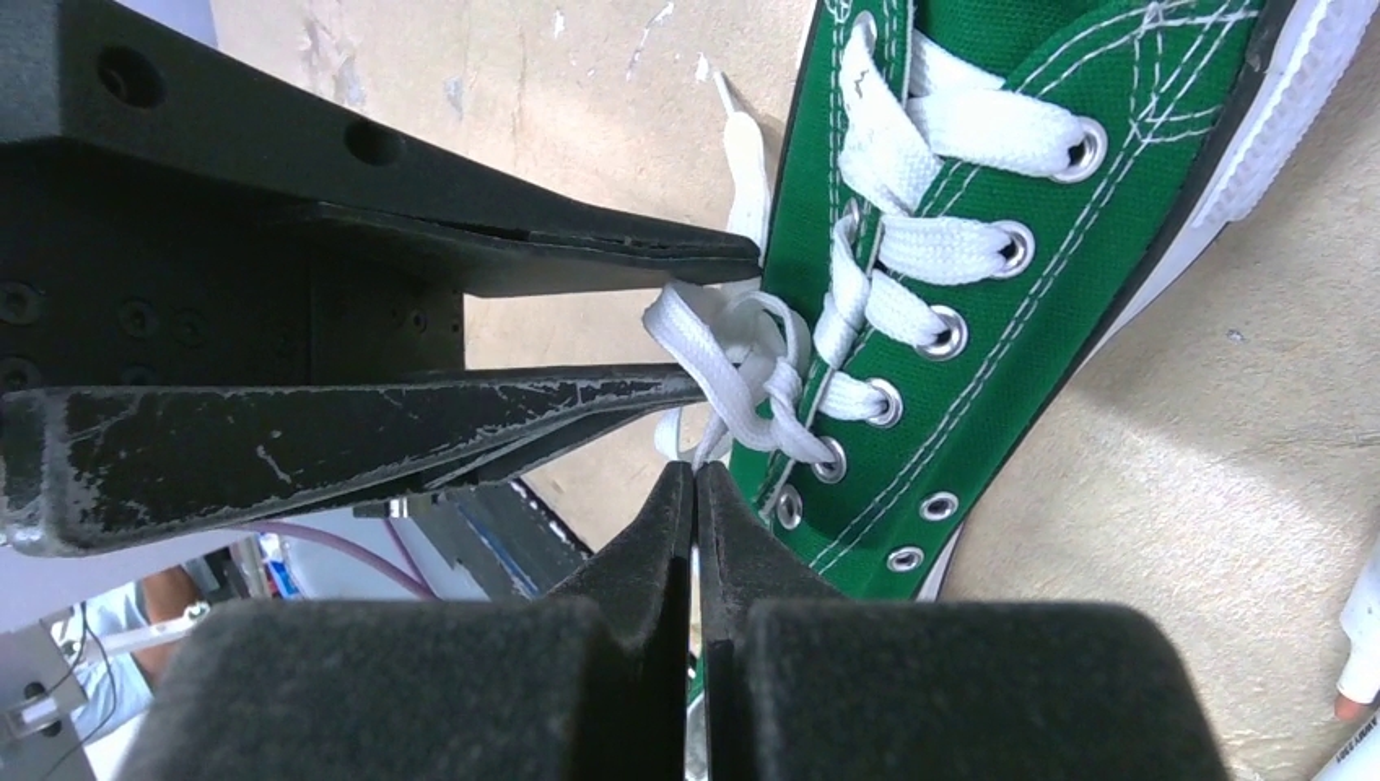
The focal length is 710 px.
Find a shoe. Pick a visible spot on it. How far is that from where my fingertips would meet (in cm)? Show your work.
Where the fingertips would meet: at (695, 474), depth ≈ 15.0 cm
Shoe: at (1037, 142), depth ≈ 10.3 cm
Forward = object depth − fingertip depth = 10.3 − 15.0 = -4.7 cm
Right of the fingertips ≈ 5.1 cm
Down from the fingertips ≈ -5.3 cm
Total distance = √(forward² + right² + down²) = √((-4.7)² + 5.1² + (-5.3)²) = 8.7 cm
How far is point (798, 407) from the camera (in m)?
0.141
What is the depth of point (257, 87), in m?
0.105
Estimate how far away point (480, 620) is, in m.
0.034
